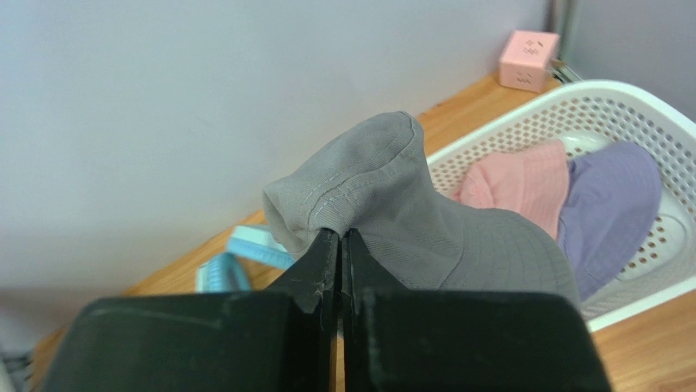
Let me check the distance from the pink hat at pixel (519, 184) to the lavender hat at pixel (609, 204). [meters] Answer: ~0.094 meters.
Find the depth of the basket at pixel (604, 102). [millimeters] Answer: ~395 millimeters.
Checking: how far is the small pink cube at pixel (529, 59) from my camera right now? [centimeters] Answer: ~48.6 centimeters.
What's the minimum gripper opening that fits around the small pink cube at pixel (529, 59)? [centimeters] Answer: ~6.6 centimeters.
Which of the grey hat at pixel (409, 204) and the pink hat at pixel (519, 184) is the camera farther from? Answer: The pink hat.
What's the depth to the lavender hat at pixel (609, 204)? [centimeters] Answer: ~38.6 centimeters.
